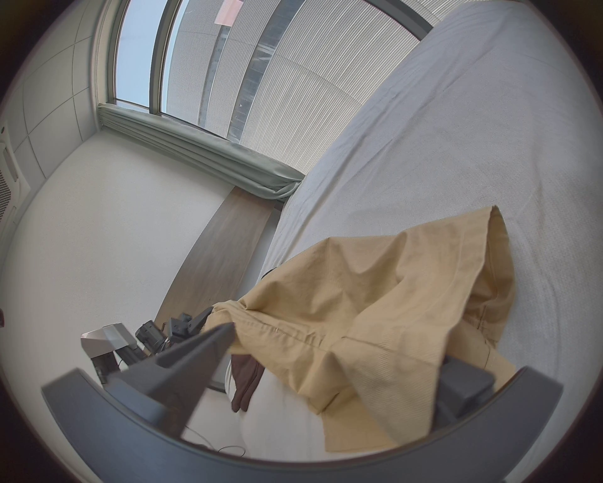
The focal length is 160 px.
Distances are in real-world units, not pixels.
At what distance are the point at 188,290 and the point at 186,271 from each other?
0.400 ft

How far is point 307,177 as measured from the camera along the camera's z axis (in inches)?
44.43

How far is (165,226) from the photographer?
3.125ft

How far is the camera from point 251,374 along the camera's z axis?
0.379m

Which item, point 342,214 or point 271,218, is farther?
point 271,218

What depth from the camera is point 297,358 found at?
0.176 meters

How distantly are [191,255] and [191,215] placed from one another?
0.338 meters

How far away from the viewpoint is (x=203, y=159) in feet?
3.711

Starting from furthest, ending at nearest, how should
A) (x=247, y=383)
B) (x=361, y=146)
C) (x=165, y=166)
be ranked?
(x=165, y=166)
(x=361, y=146)
(x=247, y=383)

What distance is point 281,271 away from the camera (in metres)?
0.241

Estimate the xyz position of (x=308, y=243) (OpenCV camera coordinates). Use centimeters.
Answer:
(2.0, 0.6, 50.2)

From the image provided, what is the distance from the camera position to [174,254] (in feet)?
2.968

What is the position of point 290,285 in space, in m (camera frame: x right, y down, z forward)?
(-0.017, 0.063, 0.229)

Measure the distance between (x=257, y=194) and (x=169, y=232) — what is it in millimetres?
739

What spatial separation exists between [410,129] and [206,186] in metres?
1.462

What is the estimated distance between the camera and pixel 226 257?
1031mm

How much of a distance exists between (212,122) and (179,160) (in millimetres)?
468

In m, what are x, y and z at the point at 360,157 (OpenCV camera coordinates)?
(0.172, -0.246, 0.429)

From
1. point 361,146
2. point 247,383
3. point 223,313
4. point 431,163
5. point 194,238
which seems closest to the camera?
point 431,163

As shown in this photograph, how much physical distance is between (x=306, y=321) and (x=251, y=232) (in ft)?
3.503

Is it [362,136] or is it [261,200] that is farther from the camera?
[261,200]

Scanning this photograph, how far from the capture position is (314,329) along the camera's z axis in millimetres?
205

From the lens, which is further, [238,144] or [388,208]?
[238,144]
